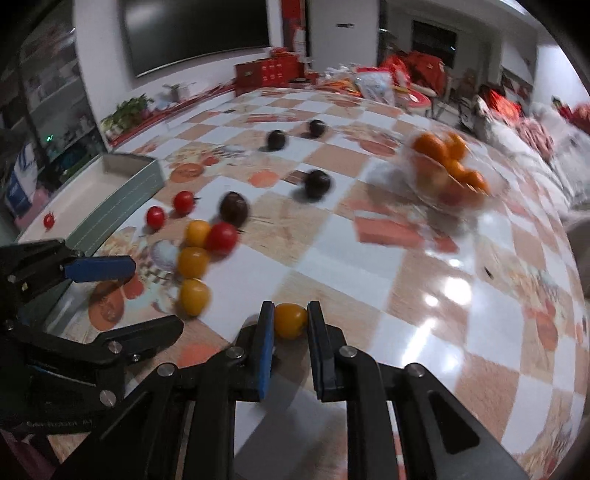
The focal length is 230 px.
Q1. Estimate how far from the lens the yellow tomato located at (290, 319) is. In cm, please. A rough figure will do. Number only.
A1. 11

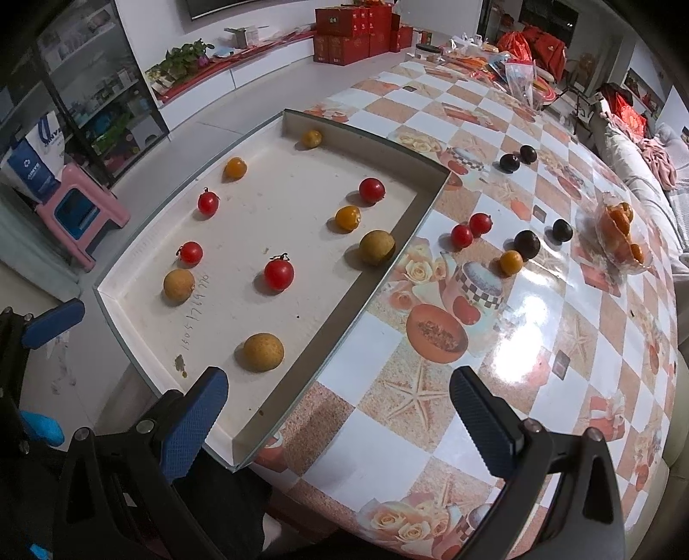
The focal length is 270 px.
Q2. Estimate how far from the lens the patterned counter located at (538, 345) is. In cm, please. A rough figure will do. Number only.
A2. 18

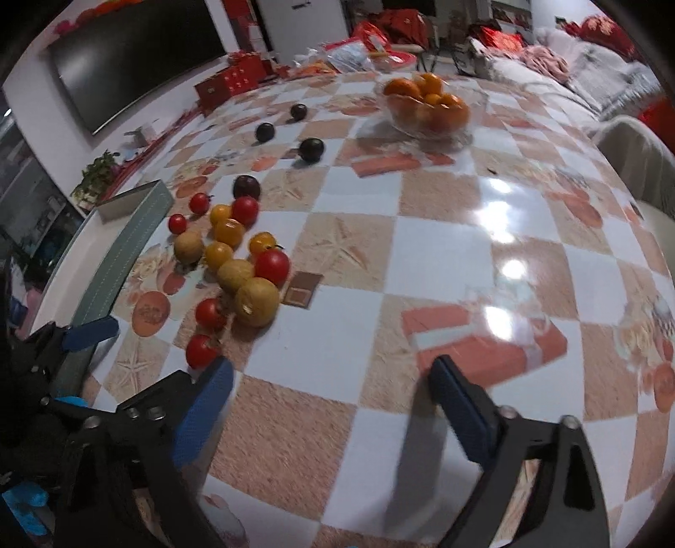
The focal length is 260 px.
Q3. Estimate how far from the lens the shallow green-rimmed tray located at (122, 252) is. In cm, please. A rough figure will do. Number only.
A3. 20

